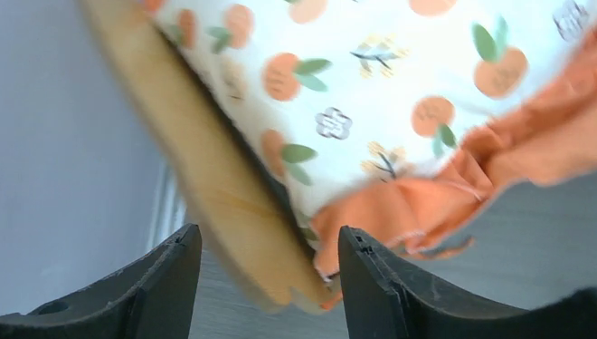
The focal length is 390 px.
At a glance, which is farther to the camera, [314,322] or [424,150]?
[314,322]

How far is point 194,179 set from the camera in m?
0.22

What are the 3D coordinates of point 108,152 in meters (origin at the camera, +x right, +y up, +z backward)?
(-0.230, 0.020, -0.462)

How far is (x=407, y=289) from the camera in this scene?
0.09 meters

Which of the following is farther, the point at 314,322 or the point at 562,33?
the point at 314,322

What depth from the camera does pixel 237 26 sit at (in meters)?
0.34

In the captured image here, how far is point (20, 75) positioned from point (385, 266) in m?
0.38

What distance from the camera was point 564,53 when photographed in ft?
0.98

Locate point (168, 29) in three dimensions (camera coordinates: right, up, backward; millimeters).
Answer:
(-136, 146, -408)

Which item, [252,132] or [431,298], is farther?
[252,132]

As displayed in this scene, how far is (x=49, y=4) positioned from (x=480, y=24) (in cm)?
38.2

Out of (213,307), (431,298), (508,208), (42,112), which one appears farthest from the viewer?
(213,307)

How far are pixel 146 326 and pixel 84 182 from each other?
399 millimetres

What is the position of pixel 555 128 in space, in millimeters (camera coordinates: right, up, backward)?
(202, 32, -315)

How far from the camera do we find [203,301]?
18.12 inches

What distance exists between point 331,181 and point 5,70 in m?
0.30

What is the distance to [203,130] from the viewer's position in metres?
0.31

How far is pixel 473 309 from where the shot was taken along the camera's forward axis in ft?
0.23

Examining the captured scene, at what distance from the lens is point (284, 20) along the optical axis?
31.9 cm

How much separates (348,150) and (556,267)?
10.16 inches

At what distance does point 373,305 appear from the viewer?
0.12 meters

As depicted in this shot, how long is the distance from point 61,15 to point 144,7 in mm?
86

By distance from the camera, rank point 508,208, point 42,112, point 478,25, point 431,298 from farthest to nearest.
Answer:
point 508,208
point 42,112
point 478,25
point 431,298
